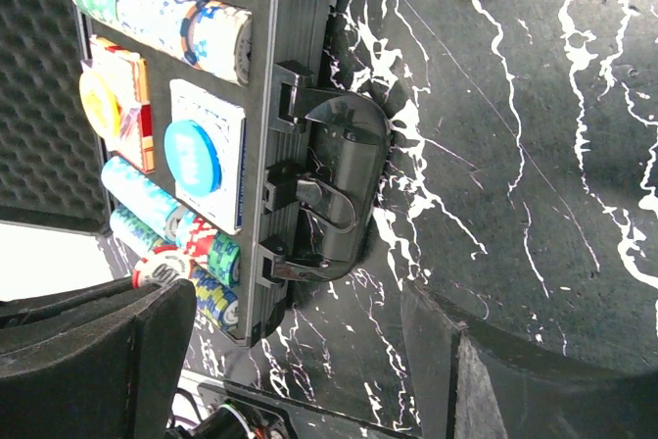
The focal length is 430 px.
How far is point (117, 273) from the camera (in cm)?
67.1
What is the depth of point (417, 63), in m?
0.23
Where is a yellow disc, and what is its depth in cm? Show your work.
Pixel: (99, 102)
Endpoints: (88, 72), (113, 137)
Apparent size = √((113 − 88)² + (137 − 72)²) = 70 px
Physical size ≈ 5.0 cm
Depth = focal length × physical size ÷ apparent size = 430 × 5.0 ÷ 70 = 30.7 cm
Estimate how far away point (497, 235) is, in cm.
23.2
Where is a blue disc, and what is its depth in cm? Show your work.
Pixel: (188, 144)
Endpoints: (182, 120), (201, 196)
Apparent size = √((201 − 182)² + (196 − 120)²) = 78 px
Physical size ≈ 4.8 cm
Depth = focal length × physical size ÷ apparent size = 430 × 4.8 ÷ 78 = 26.5 cm
